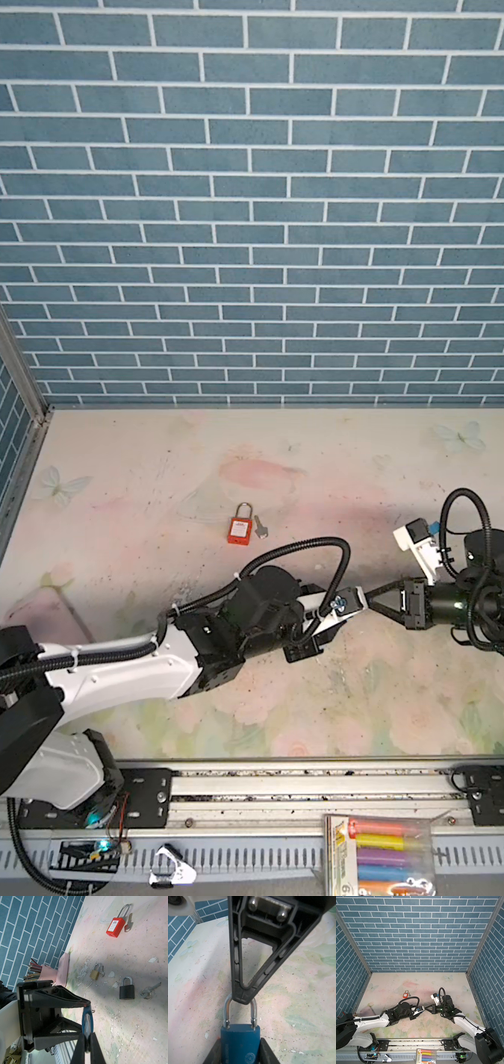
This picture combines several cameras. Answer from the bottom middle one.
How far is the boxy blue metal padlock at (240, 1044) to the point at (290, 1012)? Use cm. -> Roughly 14.8 centimeters.
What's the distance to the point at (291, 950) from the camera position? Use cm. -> 7.4 centimeters or so.
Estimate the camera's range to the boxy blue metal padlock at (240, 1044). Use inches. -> Its depth is about 3.1 inches.
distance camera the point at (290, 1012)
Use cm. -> That's 19.8 centimeters.
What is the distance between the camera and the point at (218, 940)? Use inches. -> Its depth is about 16.7 inches.
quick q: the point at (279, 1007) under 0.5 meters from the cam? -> Yes.
